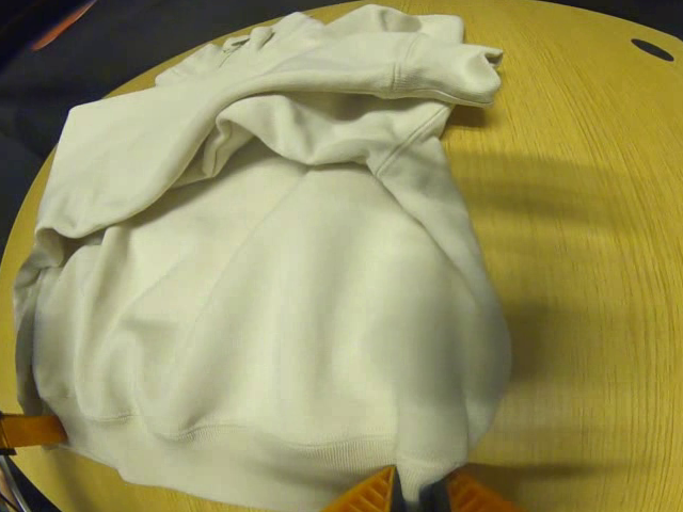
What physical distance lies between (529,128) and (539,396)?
0.174 metres

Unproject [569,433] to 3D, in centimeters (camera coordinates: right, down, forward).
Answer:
(9.5, 8.4, 10.2)

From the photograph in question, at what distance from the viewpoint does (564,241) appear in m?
0.139

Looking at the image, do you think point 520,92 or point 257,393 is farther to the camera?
point 520,92

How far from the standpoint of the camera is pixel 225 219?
0.634 ft

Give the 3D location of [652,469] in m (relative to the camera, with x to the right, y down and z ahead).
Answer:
(0.140, 0.109, 0.076)

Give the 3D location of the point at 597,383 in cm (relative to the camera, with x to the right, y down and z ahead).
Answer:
(11.0, 6.0, 10.7)

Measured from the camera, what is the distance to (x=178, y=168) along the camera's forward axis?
18.0cm

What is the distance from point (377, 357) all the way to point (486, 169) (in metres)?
0.125

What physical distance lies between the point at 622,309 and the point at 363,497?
0.147 m

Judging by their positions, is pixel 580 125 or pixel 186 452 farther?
pixel 580 125

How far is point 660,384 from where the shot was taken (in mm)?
94

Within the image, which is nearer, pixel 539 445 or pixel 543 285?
pixel 539 445

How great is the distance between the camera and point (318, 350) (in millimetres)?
137

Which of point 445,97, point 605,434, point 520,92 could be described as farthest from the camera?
point 520,92

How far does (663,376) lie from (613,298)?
52mm

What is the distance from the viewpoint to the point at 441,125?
17.0 centimetres

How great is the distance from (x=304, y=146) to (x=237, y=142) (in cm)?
5.3

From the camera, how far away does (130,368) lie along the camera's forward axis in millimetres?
153

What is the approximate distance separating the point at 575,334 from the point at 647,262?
63 mm

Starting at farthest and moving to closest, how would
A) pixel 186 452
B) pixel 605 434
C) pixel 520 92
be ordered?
1. pixel 520 92
2. pixel 186 452
3. pixel 605 434

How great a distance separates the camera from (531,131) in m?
0.172

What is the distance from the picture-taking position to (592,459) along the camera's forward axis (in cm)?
9.2
